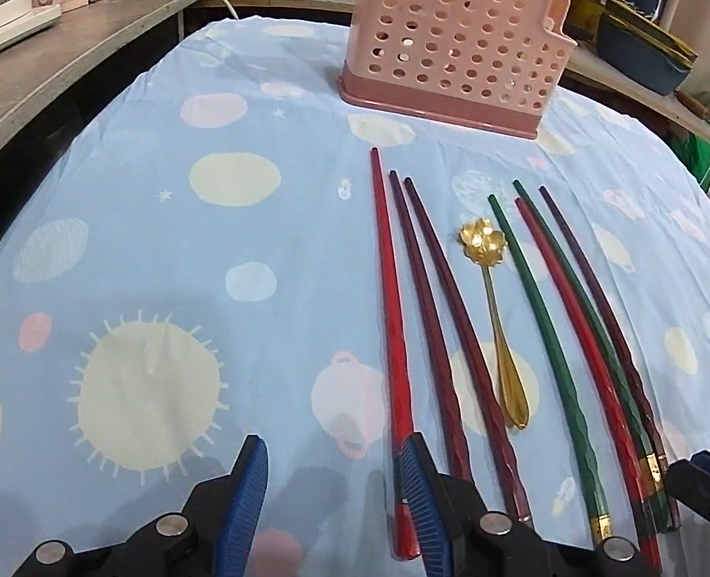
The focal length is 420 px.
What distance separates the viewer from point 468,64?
0.294m

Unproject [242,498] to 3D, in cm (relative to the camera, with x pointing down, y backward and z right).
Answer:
(4.8, -8.5, -2.5)

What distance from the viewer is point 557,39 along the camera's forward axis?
277 mm

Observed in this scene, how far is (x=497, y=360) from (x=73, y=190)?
253mm

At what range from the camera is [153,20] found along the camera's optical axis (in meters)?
0.359

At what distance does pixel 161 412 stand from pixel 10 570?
0.091 meters

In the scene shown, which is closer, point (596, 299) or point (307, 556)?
point (307, 556)

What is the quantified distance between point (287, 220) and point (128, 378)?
113 mm

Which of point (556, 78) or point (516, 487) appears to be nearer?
point (516, 487)

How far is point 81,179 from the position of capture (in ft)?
0.714

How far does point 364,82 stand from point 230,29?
24.1 centimetres

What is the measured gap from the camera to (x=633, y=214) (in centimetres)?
30.1

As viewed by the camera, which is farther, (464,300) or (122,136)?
(122,136)

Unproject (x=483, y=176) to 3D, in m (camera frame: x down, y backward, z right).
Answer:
(-0.079, -0.278, 0.089)

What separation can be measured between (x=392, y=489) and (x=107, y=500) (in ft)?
0.340

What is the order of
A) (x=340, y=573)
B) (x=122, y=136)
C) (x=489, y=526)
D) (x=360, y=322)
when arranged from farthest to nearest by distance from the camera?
1. (x=122, y=136)
2. (x=360, y=322)
3. (x=340, y=573)
4. (x=489, y=526)

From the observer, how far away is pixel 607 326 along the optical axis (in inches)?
8.31

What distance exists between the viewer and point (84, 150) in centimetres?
23.7

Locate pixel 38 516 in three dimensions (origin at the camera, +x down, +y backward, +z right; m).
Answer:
(0.079, -0.104, -0.115)

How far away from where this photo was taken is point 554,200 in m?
0.279

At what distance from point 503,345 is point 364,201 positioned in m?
0.110

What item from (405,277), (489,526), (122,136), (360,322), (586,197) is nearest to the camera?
(489,526)

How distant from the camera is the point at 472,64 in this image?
294 mm
